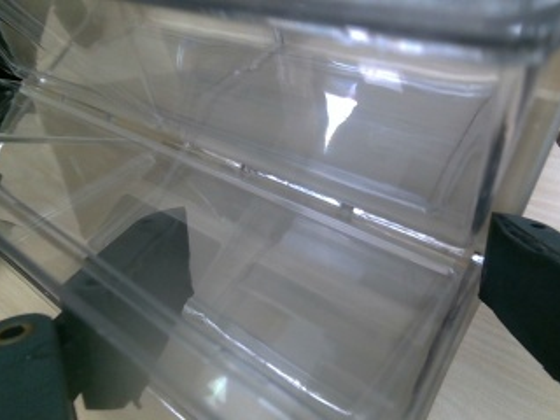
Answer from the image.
From where the picture was taken, the point at (522, 296) is about 8.1 centimetres away.
From where the picture was taken, the point at (468, 391) is about 19.5 centimetres away.
From where the picture was taken, the point at (497, 378) is about 19.7 centimetres away.
From where the picture was taken, the point at (553, 196) is about 27.2 centimetres away.
From where the picture was taken, the point at (522, 301) is about 8.1 centimetres away.
